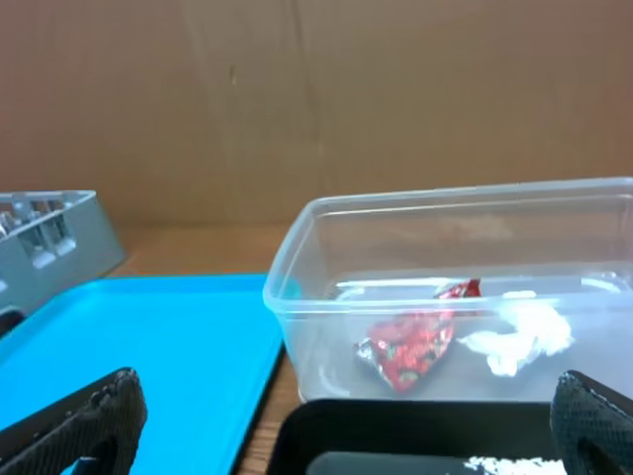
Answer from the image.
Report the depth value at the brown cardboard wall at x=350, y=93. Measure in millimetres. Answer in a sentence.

The brown cardboard wall at x=350, y=93 lies at roughly 566 mm from the camera.

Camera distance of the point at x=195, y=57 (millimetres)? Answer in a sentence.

The point at x=195, y=57 sits 591 mm from the camera.

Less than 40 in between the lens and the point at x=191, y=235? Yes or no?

yes

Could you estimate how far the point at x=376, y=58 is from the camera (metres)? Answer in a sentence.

Measured from the camera, the point at x=376, y=58 is 0.539 m away.

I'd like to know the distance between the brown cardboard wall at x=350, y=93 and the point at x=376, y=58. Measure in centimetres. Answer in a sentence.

The 3D distance between the brown cardboard wall at x=350, y=93 and the point at x=376, y=58 comes to 5.5 cm.

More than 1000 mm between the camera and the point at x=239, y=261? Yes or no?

no

